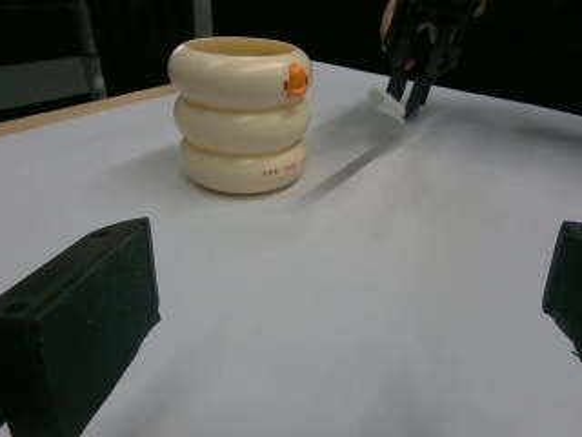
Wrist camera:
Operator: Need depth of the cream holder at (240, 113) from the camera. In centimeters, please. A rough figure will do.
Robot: About 27 centimeters.
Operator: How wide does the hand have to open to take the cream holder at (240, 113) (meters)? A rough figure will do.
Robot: I'd say 0.10 meters.
